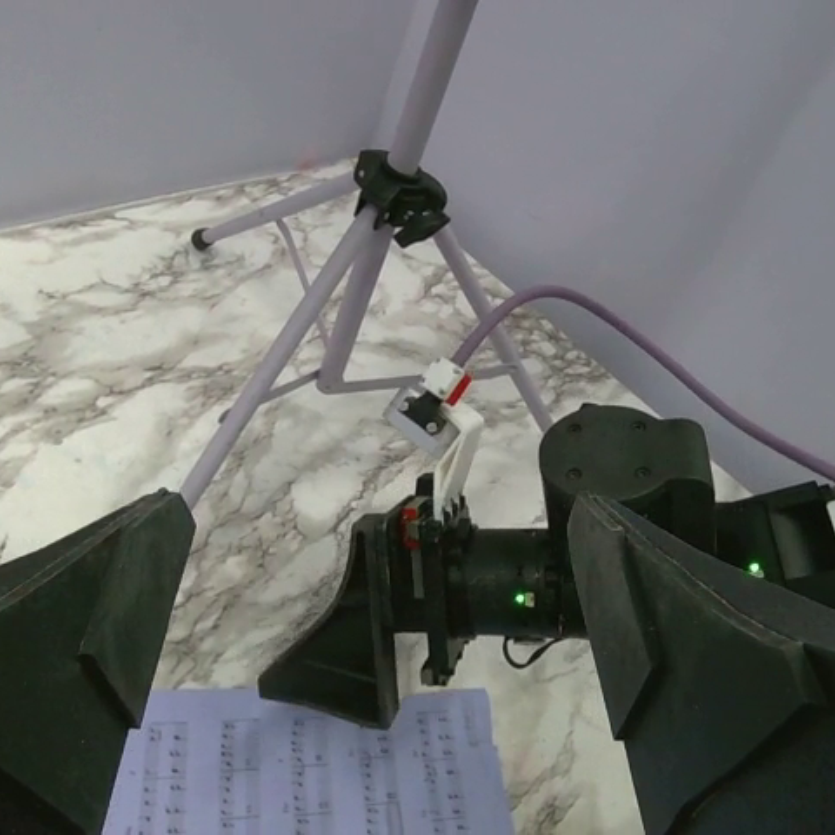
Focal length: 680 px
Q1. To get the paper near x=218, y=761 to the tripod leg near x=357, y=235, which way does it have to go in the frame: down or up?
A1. up

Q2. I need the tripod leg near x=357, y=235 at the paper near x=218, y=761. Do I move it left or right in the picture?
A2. left

